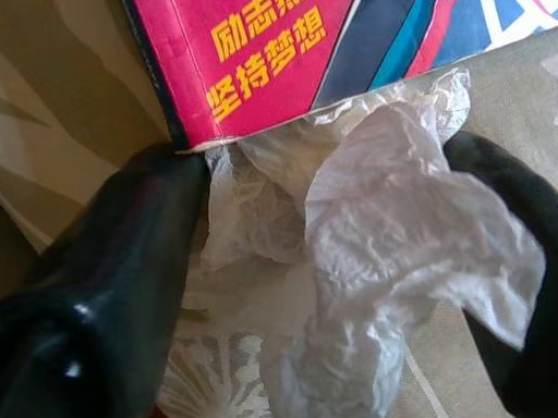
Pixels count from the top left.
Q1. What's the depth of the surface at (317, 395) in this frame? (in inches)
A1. 2.7

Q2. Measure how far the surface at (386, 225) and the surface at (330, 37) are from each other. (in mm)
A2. 42

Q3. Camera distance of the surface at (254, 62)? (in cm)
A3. 8.3

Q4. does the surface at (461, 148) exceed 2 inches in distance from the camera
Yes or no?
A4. Yes

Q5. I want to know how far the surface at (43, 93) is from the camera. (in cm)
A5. 10.1

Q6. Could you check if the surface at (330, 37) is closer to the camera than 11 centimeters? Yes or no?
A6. Yes

